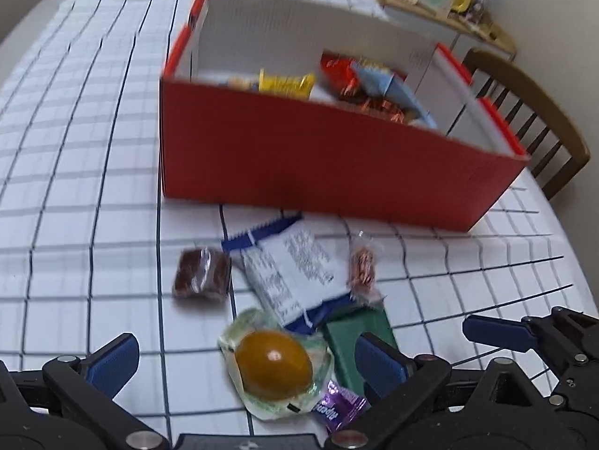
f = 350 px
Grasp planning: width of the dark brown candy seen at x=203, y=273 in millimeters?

34

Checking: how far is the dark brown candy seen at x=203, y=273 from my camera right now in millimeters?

215

